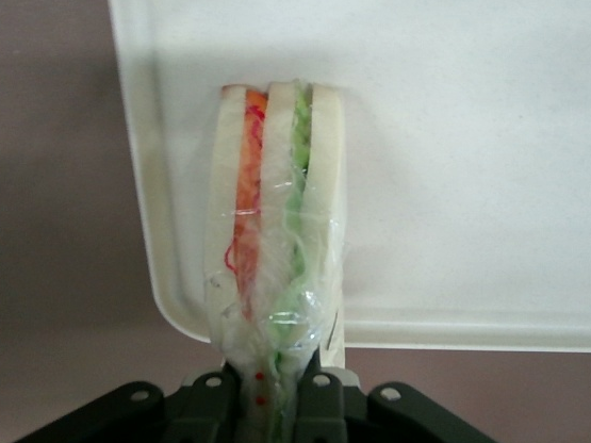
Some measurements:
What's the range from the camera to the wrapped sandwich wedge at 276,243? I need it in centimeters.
12.8
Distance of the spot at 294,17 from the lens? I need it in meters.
0.169
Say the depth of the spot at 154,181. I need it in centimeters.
20.3
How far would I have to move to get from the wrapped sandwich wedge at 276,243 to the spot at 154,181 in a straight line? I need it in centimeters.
10.0
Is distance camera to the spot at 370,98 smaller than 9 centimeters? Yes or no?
No.
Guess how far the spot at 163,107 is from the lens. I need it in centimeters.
18.7
